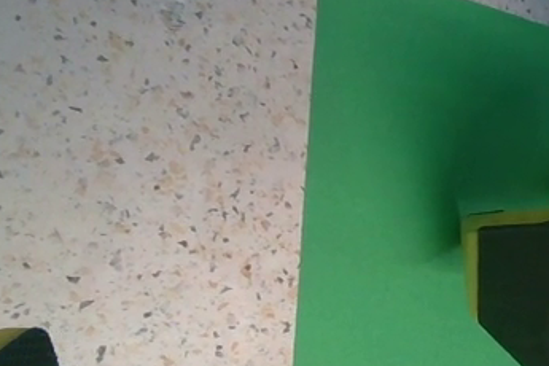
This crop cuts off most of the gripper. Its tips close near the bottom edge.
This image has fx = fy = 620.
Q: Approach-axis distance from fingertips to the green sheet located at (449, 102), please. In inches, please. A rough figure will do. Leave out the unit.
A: 6
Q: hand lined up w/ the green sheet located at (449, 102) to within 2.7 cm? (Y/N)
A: N.
